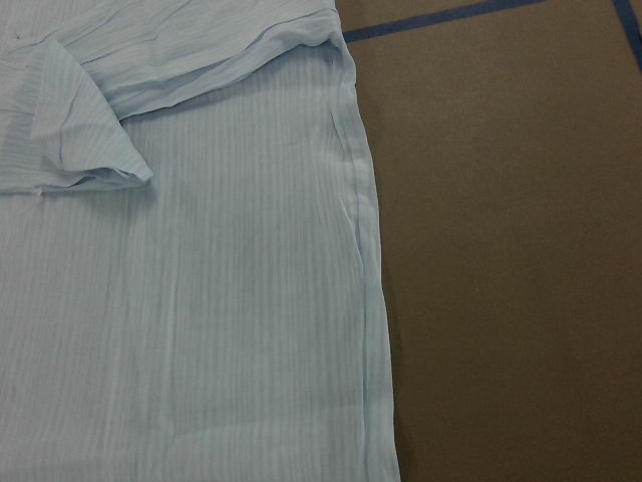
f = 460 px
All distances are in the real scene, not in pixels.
Say how far point column 547, row 218 is from point column 403, row 351. Reply in plain English.
Taking depth into account, point column 547, row 218 and point column 403, row 351 are 11.2 centimeters apart.
Say how far point column 135, row 231 is from point column 143, row 417. Reply in plain English.
Taking depth into account, point column 135, row 231 and point column 143, row 417 are 11.7 centimeters apart.
Say how far point column 75, row 461 is from point column 259, row 285. Reply in plain English.
Taking depth into account, point column 75, row 461 and point column 259, row 285 are 14.4 centimeters apart.
Please report the distance between the lens and point column 403, row 351. Reply in plain English.
Point column 403, row 351 sits 25.4 centimeters from the camera.
